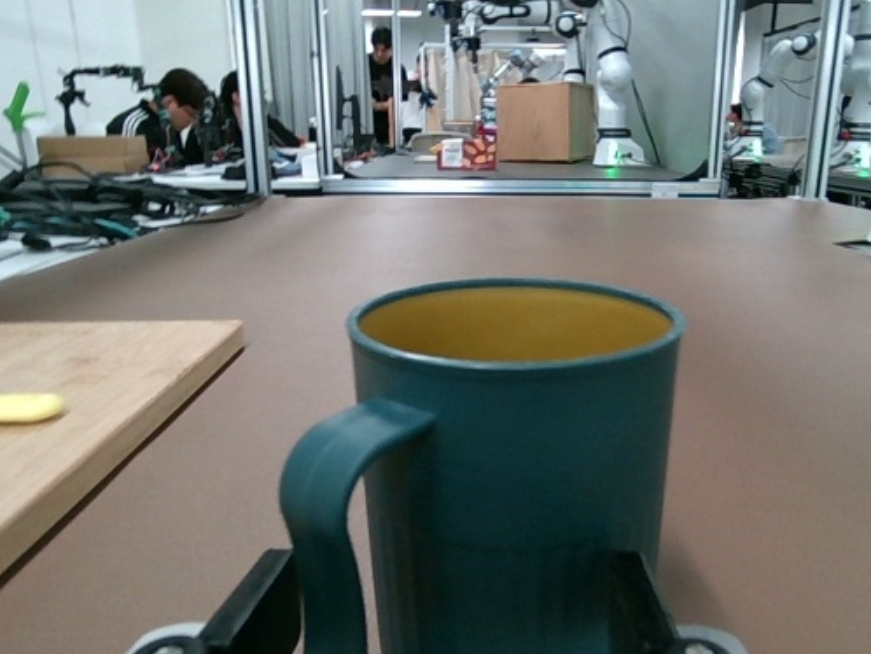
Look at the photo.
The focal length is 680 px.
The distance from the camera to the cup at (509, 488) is 11.8cm.
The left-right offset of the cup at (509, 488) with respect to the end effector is 1.3cm right.
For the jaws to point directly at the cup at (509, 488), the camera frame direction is up.
